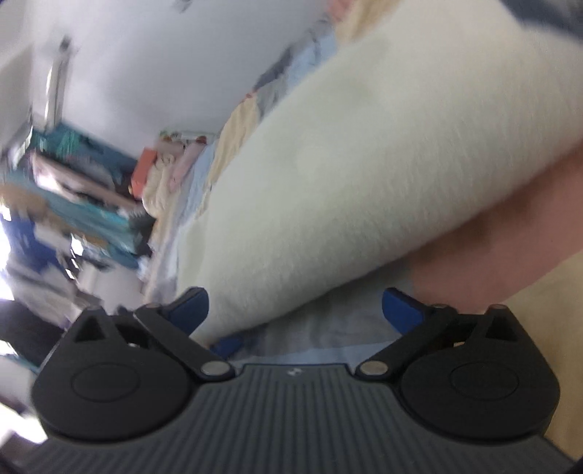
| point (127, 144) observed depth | 6.8ft |
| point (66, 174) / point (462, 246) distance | 6.8ft |
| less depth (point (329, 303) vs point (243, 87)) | point (329, 303) |
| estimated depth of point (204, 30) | 4.1ft |
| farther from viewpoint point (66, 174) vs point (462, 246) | point (66, 174) |
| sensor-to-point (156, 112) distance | 5.8ft |
